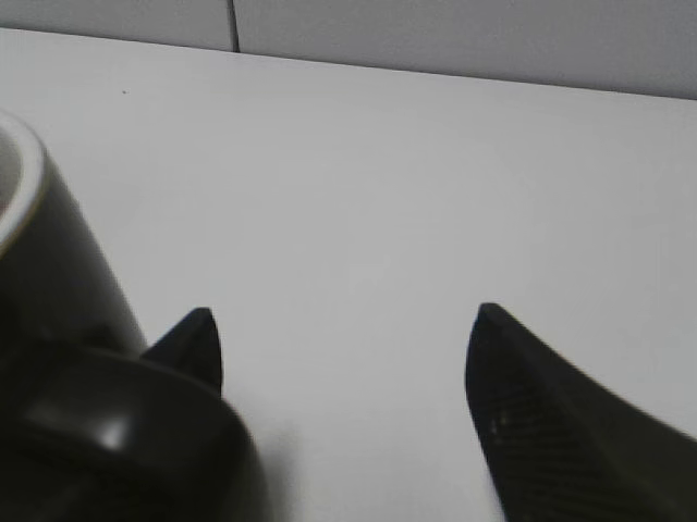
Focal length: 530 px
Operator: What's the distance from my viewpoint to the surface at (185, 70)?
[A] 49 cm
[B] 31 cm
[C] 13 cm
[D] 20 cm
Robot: B
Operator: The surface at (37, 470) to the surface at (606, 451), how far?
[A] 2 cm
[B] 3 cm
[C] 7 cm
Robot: C
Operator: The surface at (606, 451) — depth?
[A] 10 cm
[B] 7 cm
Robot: B
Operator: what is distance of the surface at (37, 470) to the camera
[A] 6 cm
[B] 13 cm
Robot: A
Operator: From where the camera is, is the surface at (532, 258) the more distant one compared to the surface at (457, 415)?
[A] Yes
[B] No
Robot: A
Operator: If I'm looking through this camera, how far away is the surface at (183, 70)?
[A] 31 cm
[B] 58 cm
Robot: A
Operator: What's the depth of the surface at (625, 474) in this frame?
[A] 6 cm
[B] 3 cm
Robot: A
